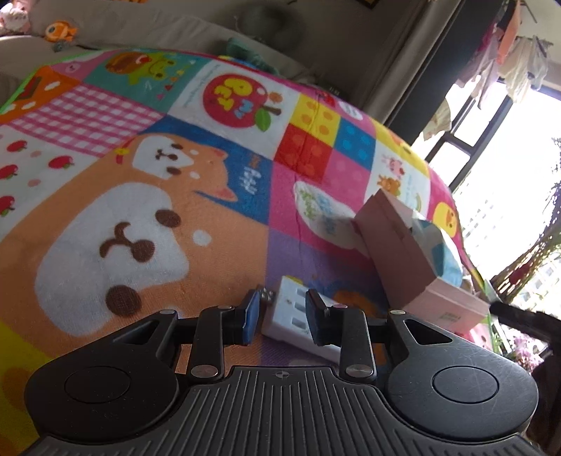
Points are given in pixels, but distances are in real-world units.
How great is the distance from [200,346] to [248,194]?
0.790 ft

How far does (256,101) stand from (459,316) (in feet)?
1.566

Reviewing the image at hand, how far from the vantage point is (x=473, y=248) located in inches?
79.91

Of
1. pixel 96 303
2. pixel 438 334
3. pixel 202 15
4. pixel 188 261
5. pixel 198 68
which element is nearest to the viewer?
pixel 438 334

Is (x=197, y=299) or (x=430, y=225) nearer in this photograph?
(x=197, y=299)

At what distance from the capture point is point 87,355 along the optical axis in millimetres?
54

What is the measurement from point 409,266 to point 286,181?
0.696 feet

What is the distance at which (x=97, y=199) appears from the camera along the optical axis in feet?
0.567

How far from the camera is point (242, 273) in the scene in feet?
0.660

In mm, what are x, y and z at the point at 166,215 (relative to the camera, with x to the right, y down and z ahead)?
(-95, -13, 201)

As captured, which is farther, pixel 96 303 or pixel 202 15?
pixel 202 15

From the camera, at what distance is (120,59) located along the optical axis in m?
0.348

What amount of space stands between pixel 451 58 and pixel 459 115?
8.054 feet

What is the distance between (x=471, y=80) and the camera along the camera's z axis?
168.6 cm

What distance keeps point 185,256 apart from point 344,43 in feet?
4.515

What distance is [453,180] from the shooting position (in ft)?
7.868

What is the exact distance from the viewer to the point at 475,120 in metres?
2.253

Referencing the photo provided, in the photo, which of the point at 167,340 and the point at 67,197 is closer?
the point at 167,340

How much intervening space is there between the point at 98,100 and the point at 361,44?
129.3cm

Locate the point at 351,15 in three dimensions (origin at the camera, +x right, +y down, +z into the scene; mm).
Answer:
(358, -1112, 966)

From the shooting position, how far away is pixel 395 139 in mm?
596

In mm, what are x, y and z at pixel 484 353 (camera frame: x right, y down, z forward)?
(60, 36, 54)

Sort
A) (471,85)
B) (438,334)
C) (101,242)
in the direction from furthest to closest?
(471,85)
(101,242)
(438,334)
